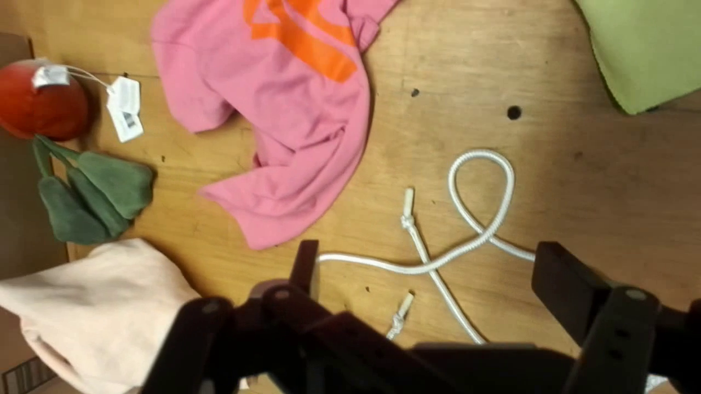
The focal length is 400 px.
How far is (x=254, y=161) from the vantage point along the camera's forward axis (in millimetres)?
337

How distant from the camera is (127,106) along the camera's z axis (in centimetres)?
40.0

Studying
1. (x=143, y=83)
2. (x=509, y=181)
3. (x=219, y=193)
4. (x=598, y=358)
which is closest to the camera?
(x=598, y=358)

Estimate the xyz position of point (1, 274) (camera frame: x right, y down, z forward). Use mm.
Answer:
(-361, 78, 414)

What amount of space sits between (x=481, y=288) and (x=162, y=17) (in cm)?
34.3

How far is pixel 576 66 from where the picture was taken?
0.256m

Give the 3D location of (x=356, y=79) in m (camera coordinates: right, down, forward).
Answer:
(0.003, -0.088, 0.294)

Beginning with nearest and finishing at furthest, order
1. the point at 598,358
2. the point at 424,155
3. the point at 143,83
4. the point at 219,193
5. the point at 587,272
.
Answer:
the point at 598,358
the point at 587,272
the point at 424,155
the point at 219,193
the point at 143,83

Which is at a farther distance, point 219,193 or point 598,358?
point 219,193

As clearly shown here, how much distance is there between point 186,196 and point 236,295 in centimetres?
11.0

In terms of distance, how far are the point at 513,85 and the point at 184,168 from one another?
0.301 m

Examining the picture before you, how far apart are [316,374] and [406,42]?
10.00 inches

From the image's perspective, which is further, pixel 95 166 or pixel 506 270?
pixel 95 166

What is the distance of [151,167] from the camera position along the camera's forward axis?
0.406 metres

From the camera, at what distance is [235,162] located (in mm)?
367

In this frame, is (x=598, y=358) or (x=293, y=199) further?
(x=293, y=199)

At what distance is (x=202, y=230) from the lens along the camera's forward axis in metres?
0.397

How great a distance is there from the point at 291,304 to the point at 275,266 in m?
0.271

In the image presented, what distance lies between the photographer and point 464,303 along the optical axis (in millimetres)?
313

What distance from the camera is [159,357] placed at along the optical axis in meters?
0.089

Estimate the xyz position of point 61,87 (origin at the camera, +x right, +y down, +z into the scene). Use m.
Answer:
(-0.271, -0.104, 0.374)

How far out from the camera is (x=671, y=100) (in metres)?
0.242

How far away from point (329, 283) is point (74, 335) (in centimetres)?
22.6
